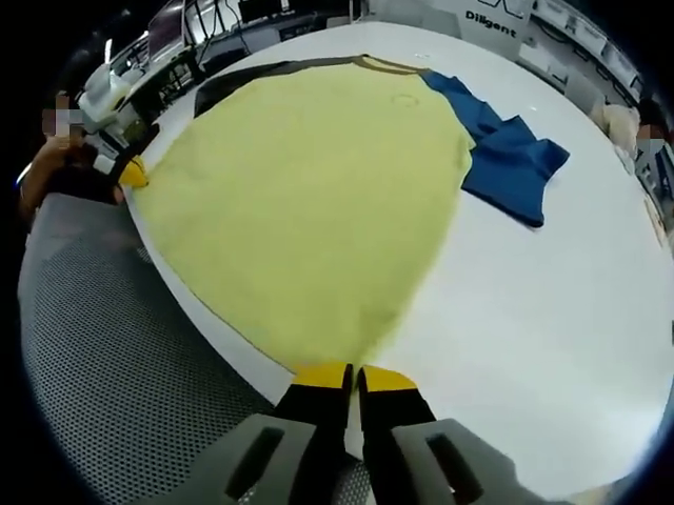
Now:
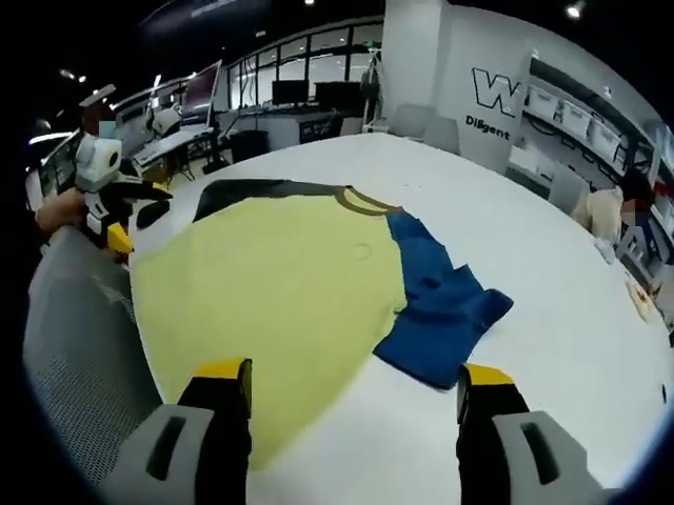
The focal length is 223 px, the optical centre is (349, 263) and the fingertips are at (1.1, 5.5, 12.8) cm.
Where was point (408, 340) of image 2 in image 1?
[488, 177]
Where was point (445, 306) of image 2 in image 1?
[511, 148]
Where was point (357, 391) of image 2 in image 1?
[460, 225]
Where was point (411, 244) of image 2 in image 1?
[454, 96]
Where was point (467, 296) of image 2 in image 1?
[525, 142]
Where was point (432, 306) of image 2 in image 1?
[500, 146]
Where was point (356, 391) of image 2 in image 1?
[459, 225]
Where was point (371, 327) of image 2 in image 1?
[451, 160]
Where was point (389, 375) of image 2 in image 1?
[483, 210]
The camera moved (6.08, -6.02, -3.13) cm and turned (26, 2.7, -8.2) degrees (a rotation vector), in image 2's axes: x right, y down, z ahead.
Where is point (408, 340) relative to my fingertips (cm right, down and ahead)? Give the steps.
In image 1: (488, 177)
Lens distortion: too large to triangulate
Depth ~ 21.1 cm
Right of the camera ~ 6.0 cm
Down from the camera ~ 7.8 cm
Offset = (right, down, depth) - fingertips = (6.0, 7.8, 21.1) - (1.1, 5.5, 12.8) = (4.9, 2.3, 8.3) cm
Would the fingertips close on that exact spot? no
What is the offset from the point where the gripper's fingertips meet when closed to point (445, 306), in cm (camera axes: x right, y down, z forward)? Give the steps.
In image 1: (511, 148)
Lens distortion: too large to triangulate
Depth ~ 23.5 cm
Right of the camera ~ 11.1 cm
Down from the camera ~ 4.9 cm
Offset = (right, down, depth) - fingertips = (11.1, 4.9, 23.5) - (1.1, 5.5, 12.8) = (10.0, -0.6, 10.7) cm
Would the fingertips close on that exact spot? no
